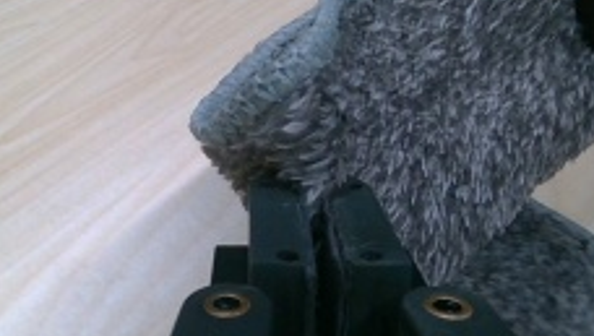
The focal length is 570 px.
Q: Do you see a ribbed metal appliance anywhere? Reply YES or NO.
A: NO
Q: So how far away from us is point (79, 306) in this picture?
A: ~7.2 inches
